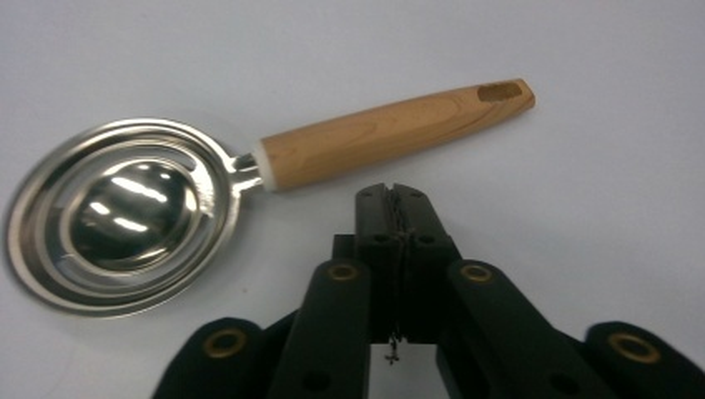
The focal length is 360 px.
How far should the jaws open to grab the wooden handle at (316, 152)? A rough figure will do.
2cm.

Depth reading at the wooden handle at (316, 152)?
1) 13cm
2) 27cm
1

